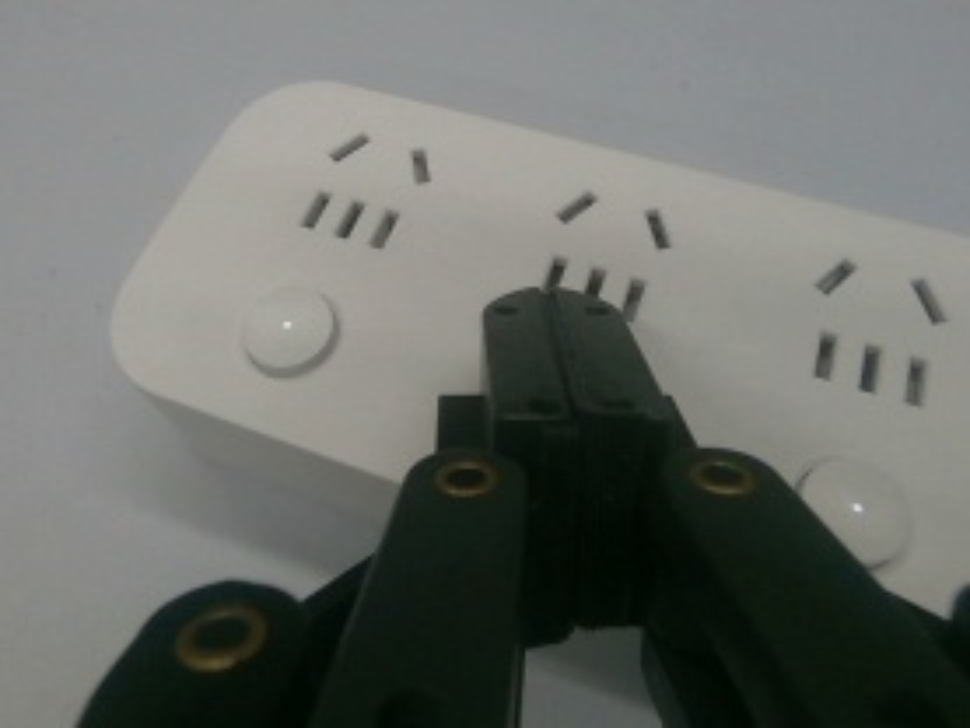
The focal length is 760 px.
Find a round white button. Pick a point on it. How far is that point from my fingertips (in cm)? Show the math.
Where the fingertips would meet: pixel (522, 351), depth ≈ 11.2 cm
Round white button: pixel (288, 334), depth ≈ 11.7 cm
Forward = object depth - fingertip depth = 11.7 - 11.2 = 0.5 cm
Right of the fingertips ≈ -3.5 cm
Down from the fingertips ≈ -0.2 cm
Total distance = sqrt(forward^2 + right^2 + down^2) = sqrt(0.5^2 + (-3.5)^2 + (-0.2)^2) = 3.5 cm
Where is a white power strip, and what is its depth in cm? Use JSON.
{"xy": [961, 379], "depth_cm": 11.0}
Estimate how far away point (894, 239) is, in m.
0.123
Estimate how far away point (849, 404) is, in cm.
11.0
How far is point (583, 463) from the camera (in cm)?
7.6
